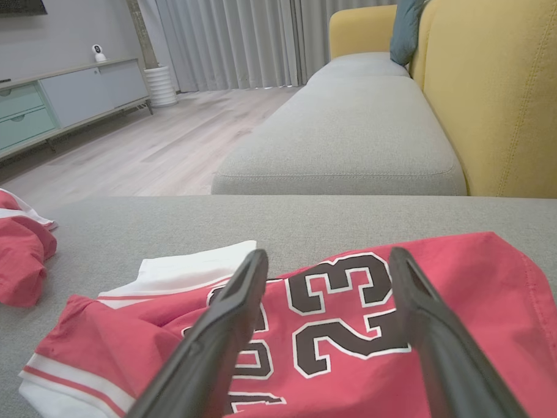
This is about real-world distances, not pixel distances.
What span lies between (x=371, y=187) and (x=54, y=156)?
247.8 cm

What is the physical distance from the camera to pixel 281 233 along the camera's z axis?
36.7 cm

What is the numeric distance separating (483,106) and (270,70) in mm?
3522

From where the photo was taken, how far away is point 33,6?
241.1 centimetres

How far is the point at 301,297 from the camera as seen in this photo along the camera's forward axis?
21.4 cm

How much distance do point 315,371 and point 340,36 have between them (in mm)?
2884

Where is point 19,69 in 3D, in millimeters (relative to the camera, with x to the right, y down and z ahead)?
(-1841, -993, 2423)

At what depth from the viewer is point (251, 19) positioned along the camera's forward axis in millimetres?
3507

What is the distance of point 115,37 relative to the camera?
10.497 ft

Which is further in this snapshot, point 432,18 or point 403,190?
point 432,18

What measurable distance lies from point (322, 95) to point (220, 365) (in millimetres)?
1149

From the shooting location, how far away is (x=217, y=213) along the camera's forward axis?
453 millimetres

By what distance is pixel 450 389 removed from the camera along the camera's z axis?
0.054m

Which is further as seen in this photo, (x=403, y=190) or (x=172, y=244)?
(x=403, y=190)

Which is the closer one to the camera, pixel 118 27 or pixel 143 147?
pixel 143 147

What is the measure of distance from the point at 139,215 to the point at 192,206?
0.076 meters

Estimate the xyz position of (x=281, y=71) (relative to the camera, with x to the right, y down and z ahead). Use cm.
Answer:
(4.9, -160.3, 368.6)

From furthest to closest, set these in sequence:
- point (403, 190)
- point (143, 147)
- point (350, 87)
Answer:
point (143, 147), point (350, 87), point (403, 190)

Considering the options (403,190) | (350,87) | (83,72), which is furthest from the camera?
(83,72)

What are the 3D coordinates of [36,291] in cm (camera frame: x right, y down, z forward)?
(-24.8, 8.5, 33.4)

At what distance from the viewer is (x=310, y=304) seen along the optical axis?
21.3 cm

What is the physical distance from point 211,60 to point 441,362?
4279 mm

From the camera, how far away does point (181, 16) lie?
3.713 meters
